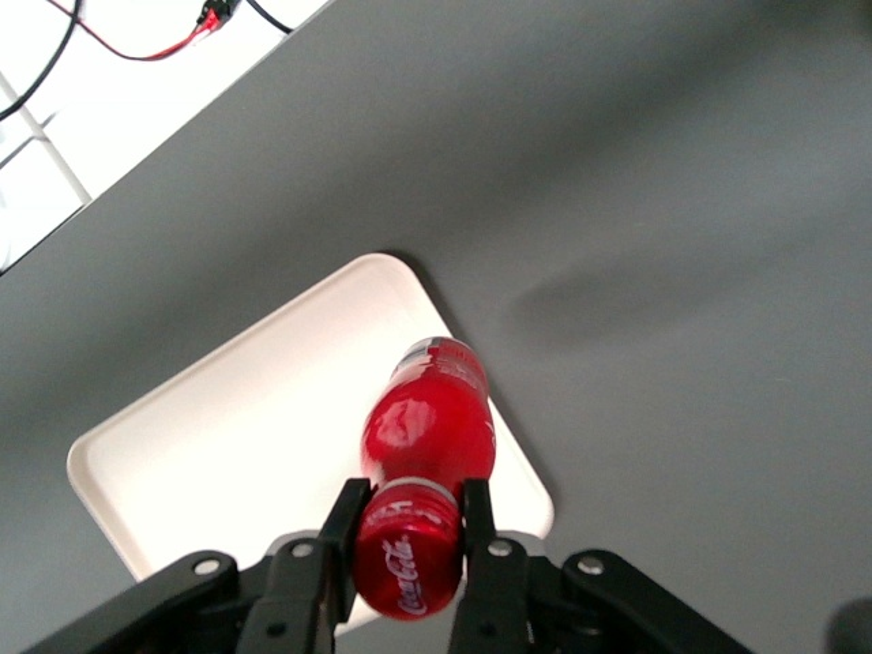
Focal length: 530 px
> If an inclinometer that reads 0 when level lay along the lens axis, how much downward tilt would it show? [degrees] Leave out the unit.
78
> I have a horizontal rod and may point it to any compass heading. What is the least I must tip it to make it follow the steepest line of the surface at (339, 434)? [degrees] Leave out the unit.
1
